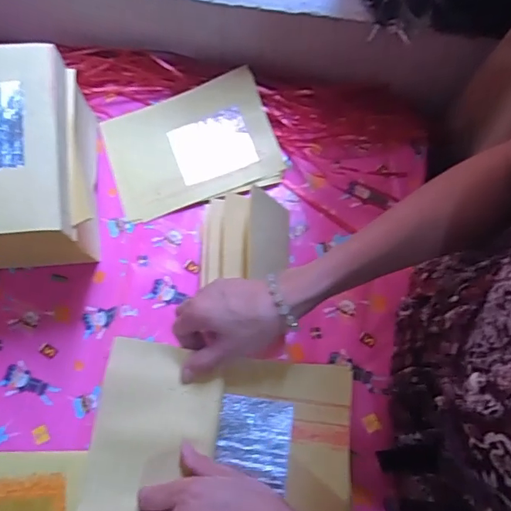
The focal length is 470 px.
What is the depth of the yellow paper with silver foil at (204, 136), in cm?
68.6
